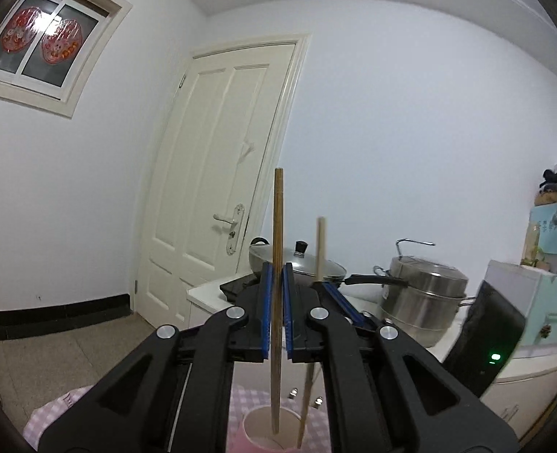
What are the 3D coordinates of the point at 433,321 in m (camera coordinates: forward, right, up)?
(0.458, 0.413, -0.260)

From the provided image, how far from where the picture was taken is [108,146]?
40.06 inches

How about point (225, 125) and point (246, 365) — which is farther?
point (225, 125)

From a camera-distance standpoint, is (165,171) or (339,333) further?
(165,171)

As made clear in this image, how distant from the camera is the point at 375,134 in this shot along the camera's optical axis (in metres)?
0.84

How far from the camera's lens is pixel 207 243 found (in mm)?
1137

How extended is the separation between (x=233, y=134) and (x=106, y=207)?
37.07 inches

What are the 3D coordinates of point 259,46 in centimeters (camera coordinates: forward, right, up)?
(104.3, -11.7, 109.1)

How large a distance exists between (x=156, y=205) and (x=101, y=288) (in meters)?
0.75

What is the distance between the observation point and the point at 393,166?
81.8cm

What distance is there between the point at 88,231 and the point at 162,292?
62.9cm

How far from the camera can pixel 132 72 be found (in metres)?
0.95

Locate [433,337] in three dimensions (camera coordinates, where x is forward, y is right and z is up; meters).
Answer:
(0.465, 0.432, -0.318)

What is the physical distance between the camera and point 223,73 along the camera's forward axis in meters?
1.13

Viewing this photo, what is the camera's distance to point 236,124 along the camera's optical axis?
108.4 cm

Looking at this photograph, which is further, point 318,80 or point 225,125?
point 225,125

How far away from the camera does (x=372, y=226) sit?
2.798ft

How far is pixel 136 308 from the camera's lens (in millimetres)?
1409

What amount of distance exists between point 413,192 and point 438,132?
30.7 cm

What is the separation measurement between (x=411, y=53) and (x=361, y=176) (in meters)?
0.76

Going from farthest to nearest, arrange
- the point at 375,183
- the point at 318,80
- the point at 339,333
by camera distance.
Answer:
the point at 318,80 → the point at 375,183 → the point at 339,333

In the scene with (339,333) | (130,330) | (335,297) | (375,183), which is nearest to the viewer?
(339,333)

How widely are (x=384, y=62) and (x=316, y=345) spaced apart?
1.23 metres
